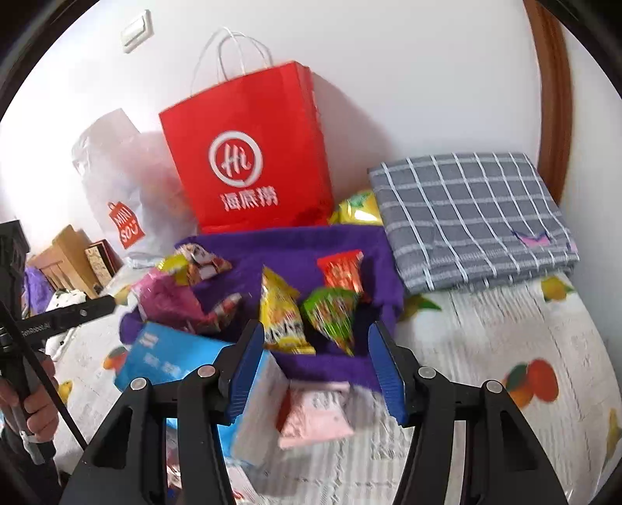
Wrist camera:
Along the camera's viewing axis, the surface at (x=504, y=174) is 29.5 centimetres out.
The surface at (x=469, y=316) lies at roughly 21.8 centimetres from the camera.
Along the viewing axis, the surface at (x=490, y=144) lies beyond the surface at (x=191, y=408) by 25.9 centimetres.
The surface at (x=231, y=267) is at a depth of 35.6 centimetres.
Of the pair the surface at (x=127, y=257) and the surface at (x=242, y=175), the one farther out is the surface at (x=127, y=257).
